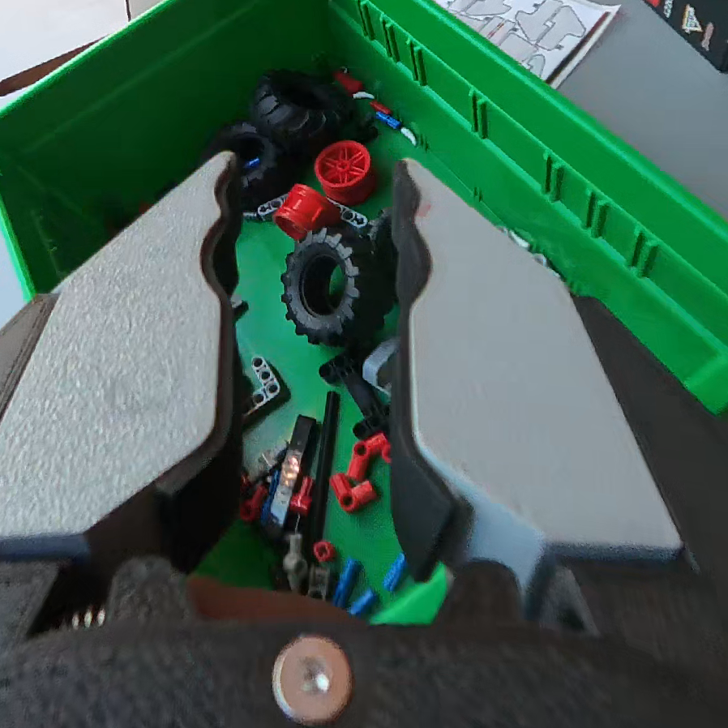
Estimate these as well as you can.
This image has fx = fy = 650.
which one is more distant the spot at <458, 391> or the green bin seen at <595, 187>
The green bin seen at <595, 187>
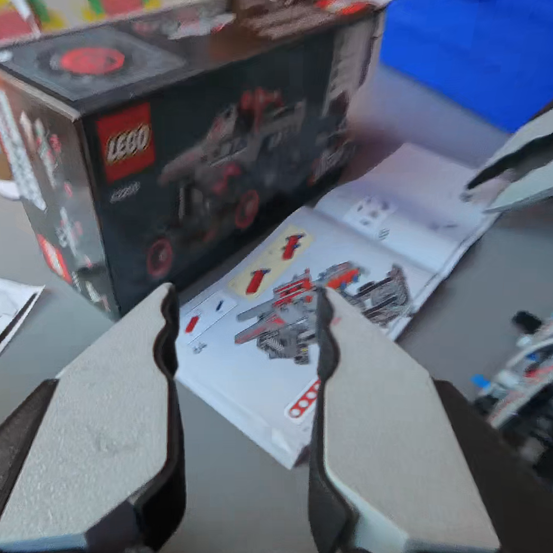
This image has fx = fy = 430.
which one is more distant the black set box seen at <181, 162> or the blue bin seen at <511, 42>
The blue bin
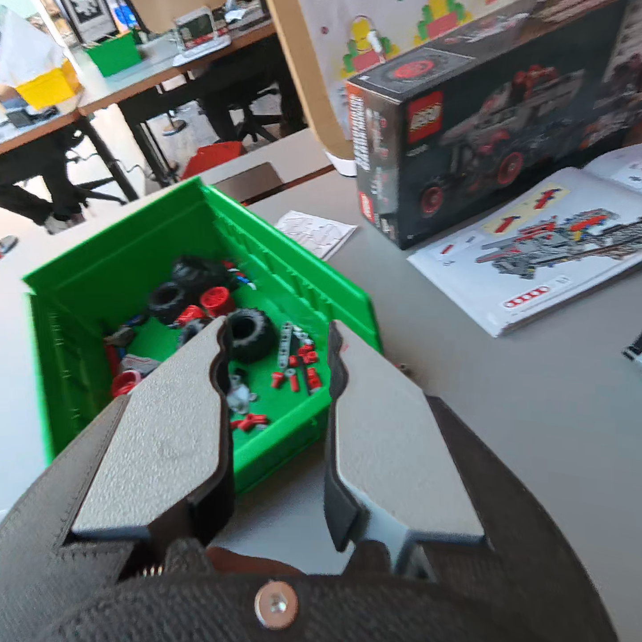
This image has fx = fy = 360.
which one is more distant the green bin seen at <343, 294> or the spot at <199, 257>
The spot at <199, 257>
